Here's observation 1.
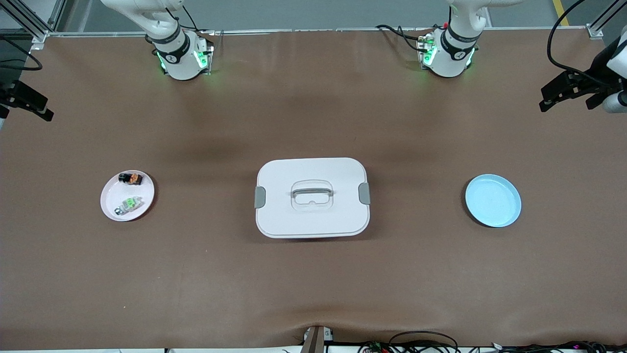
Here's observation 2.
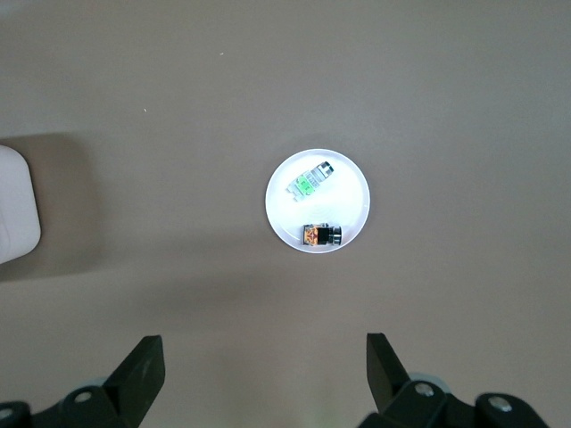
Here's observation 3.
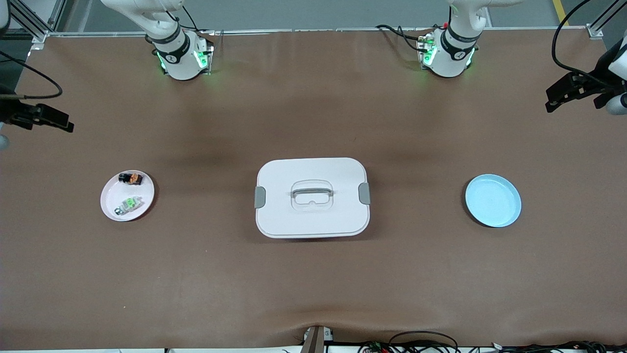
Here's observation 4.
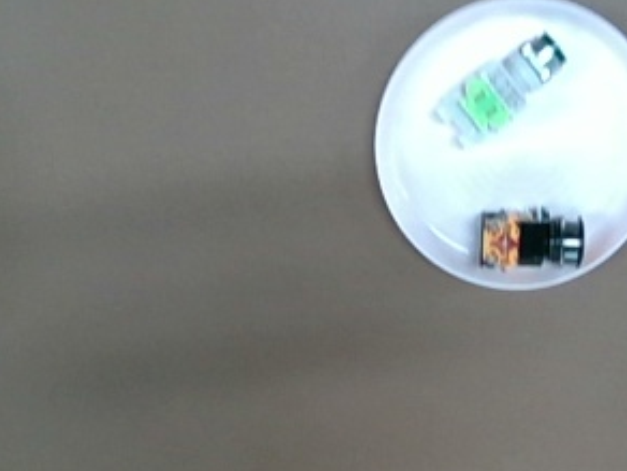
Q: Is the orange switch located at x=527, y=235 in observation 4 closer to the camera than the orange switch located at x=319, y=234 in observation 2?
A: Yes.
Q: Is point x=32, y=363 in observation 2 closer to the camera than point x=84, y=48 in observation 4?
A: No.
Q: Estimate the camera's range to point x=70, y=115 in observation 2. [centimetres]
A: Approx. 60.7 cm.
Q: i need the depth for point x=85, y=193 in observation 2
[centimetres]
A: Approx. 62.3 cm.
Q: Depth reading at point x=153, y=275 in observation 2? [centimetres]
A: Approx. 64.1 cm.
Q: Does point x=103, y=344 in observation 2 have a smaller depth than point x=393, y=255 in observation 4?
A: No.
